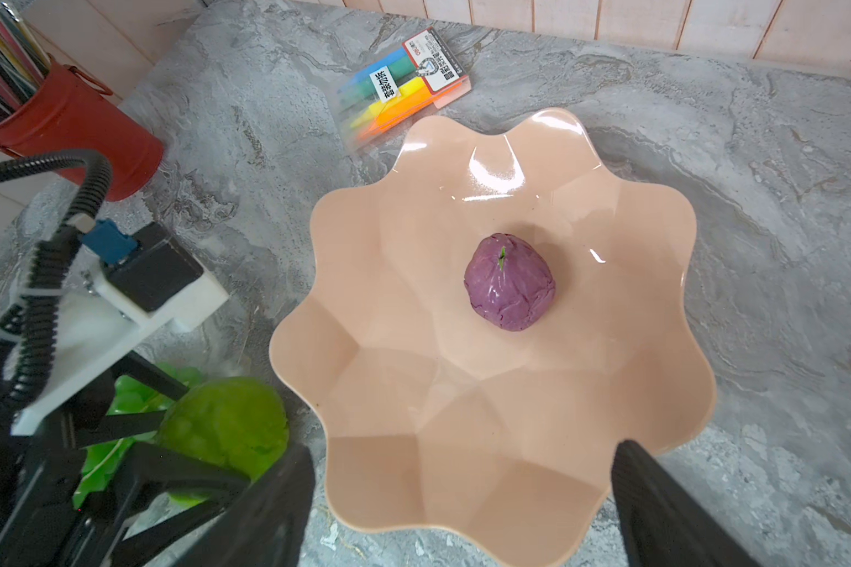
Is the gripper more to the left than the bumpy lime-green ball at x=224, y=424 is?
no
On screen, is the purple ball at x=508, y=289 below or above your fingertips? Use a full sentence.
The purple ball at x=508, y=289 appears above the fingertips in the image.
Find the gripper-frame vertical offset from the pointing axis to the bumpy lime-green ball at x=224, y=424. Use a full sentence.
In the gripper frame, the vertical correction needed to align with the bumpy lime-green ball at x=224, y=424 is 10.7 centimeters down.
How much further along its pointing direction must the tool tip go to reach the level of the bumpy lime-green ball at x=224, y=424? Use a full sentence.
Moving straight along its axis, the tool tip reaches the level of the bumpy lime-green ball at x=224, y=424 after 10.0 centimeters.
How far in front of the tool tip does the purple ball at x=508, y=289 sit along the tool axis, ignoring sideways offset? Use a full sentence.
The gripper's remaining advance to be level with the purple ball at x=508, y=289 is 12.7 centimeters.
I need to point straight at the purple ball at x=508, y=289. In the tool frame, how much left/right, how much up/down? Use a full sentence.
The alignment correction needed for the purple ball at x=508, y=289 in the gripper frame is 3.1 centimeters right and 3.2 centimeters down.
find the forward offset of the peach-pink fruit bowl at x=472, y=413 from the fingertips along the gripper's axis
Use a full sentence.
Only counting the approach direction, the peach-pink fruit bowl is forward of the fingertip plane by 10.5 centimeters.
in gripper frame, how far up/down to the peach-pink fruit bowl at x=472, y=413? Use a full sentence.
The up/down offset of the peach-pink fruit bowl at x=472, y=413 from the tool axis, in the end effector's frame, is 10.5 centimeters down.
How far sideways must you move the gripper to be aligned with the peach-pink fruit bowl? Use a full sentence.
In the left-right direction, the peach-pink fruit bowl is displaced from the claw by 1.0 centimeters right.
